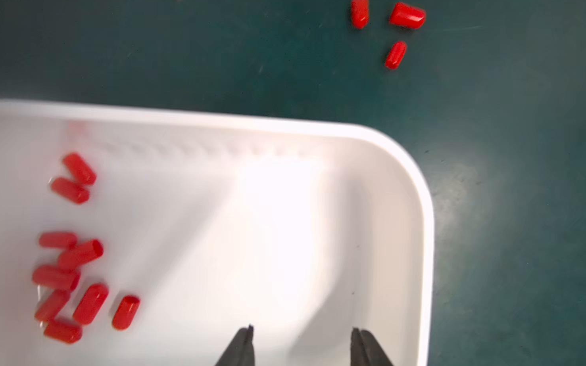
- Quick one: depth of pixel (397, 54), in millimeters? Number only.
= 197
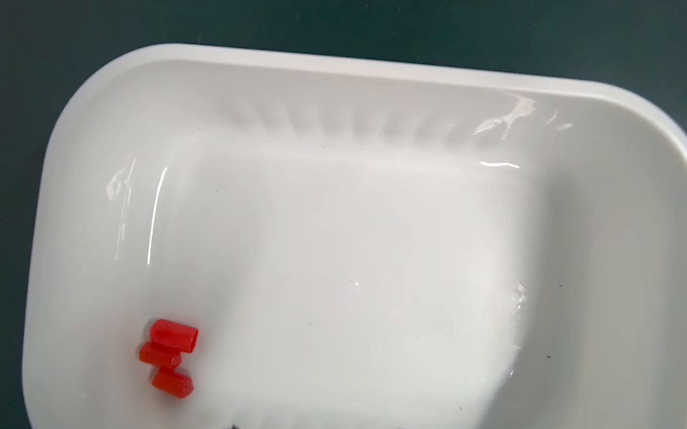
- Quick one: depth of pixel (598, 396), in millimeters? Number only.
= 178
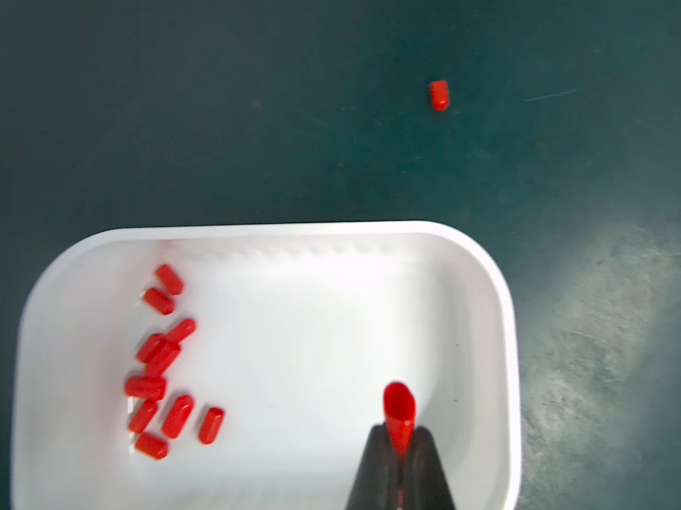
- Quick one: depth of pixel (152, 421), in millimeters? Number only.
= 267
